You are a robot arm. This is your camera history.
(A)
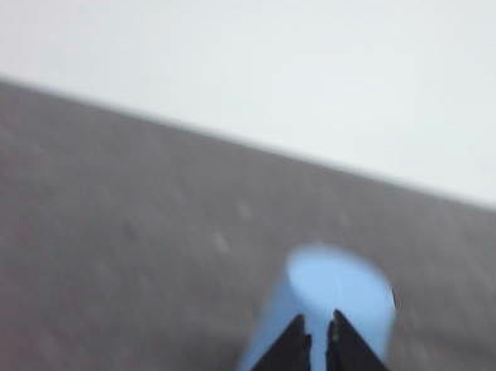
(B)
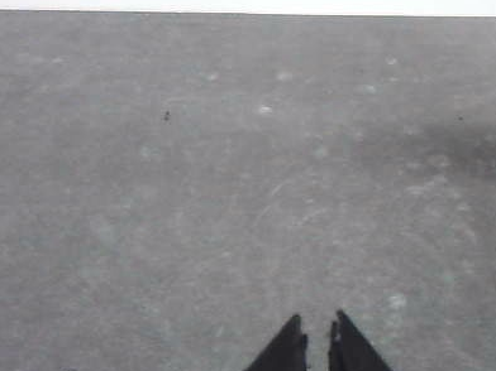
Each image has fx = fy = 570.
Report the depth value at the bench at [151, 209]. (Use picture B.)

14.3 inches.

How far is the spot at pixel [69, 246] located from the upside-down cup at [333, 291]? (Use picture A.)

10.0 inches.

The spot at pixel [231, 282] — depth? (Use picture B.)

11.9 inches.

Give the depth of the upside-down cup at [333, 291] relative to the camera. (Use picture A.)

10.9 inches.

